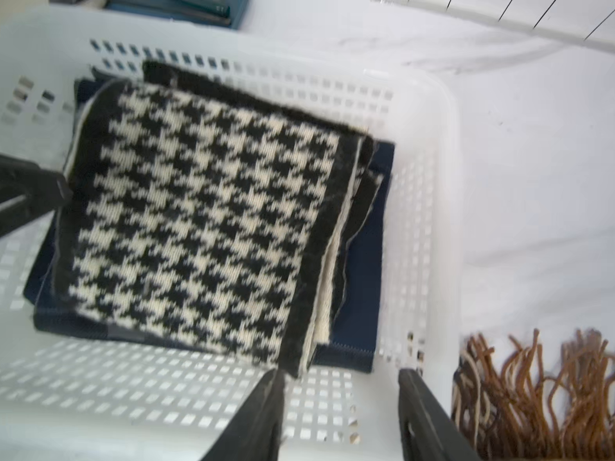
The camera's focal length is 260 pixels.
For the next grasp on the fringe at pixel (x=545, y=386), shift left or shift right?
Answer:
Looks like right.
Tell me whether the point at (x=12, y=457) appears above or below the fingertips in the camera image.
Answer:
The point at (x=12, y=457) appears below the fingertips in the camera image.
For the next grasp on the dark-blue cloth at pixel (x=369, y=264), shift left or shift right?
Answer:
Looks like right.
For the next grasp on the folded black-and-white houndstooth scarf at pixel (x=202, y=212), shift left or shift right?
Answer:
Looks like left.
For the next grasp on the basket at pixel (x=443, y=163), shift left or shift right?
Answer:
Looks like right.
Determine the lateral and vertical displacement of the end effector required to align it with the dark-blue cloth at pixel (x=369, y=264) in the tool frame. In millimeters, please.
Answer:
Shift 23 mm right and 54 mm down.
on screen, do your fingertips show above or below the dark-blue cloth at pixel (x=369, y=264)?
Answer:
The fingertips appear below the dark-blue cloth at pixel (x=369, y=264) in the shot.
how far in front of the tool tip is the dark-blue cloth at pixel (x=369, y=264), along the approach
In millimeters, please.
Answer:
Close to 158 mm.
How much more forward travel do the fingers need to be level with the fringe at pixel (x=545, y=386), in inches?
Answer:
4.4 in forward.
